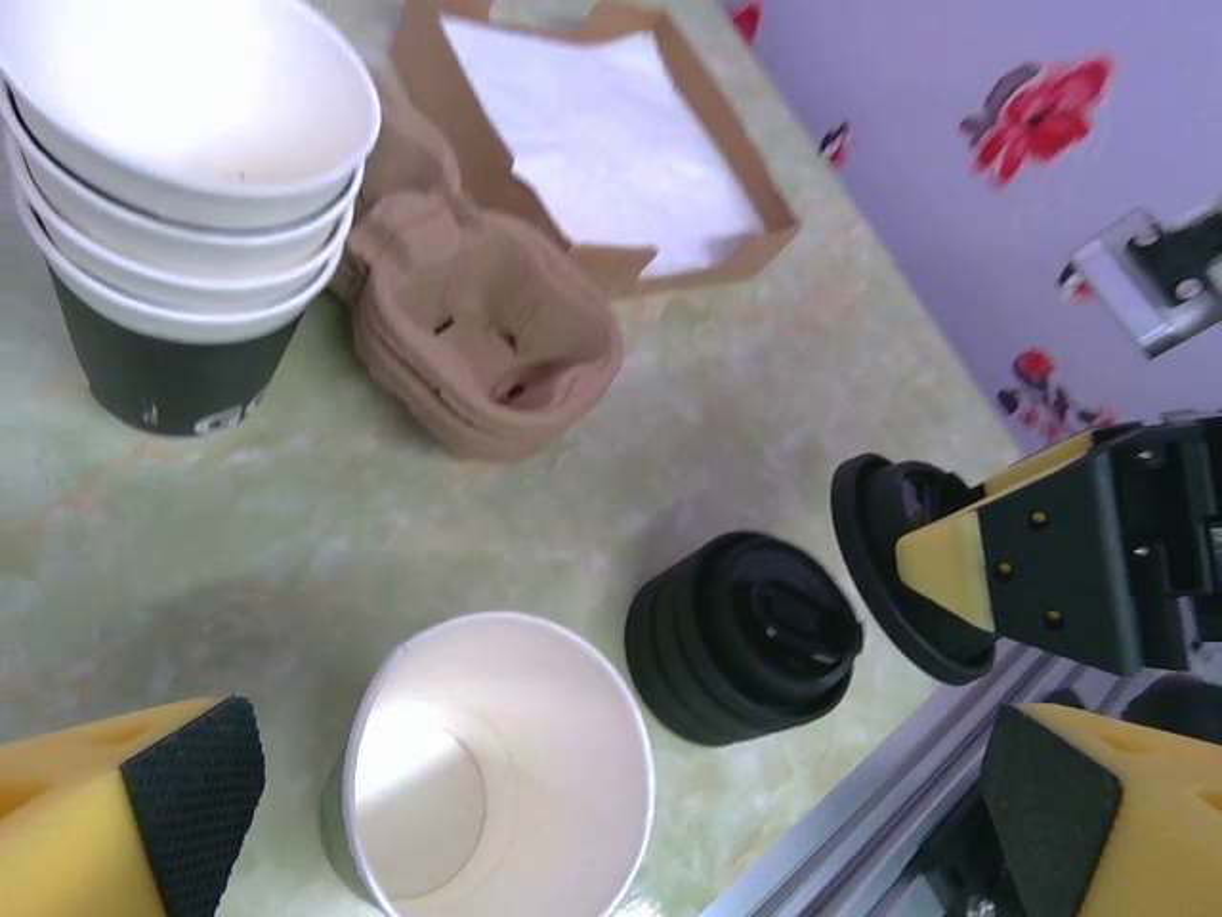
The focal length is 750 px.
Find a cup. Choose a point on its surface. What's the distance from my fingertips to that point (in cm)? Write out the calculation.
Where the fingertips would meet: pixel (619, 692), depth ~ 9.5 cm
Cup: pixel (489, 791), depth ~ 29.5 cm
Ahead = object depth - fingertip depth = 29.5 - 9.5 = 20.0 cm
Right of the fingertips ~ -4.9 cm
Down from the fingertips ~ 10.2 cm
Straight-line distance = sqrt(ahead**2 + right**2 + down**2) = sqrt(20.0**2 + (-4.9)**2 + 10.2**2) = 23.0 cm
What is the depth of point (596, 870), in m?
0.211
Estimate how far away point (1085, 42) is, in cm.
58.9
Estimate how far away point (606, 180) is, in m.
0.478
